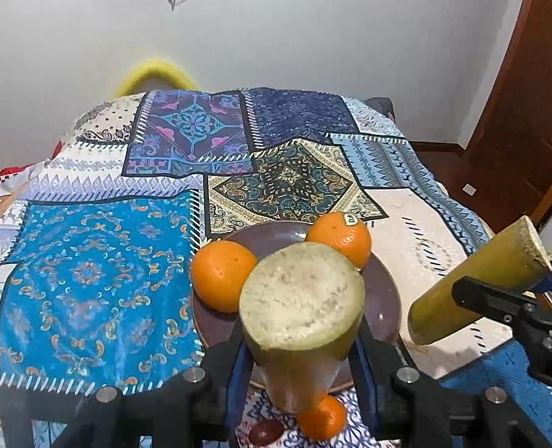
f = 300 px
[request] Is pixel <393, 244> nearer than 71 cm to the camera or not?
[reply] yes
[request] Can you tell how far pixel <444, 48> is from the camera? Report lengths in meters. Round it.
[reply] 1.36 m
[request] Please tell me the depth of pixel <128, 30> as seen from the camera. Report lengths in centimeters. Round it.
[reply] 91 cm
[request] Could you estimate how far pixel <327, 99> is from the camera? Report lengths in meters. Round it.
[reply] 0.59 m
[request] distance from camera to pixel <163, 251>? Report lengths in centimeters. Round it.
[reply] 30 cm
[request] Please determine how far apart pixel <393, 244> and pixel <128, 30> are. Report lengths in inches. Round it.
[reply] 48 in
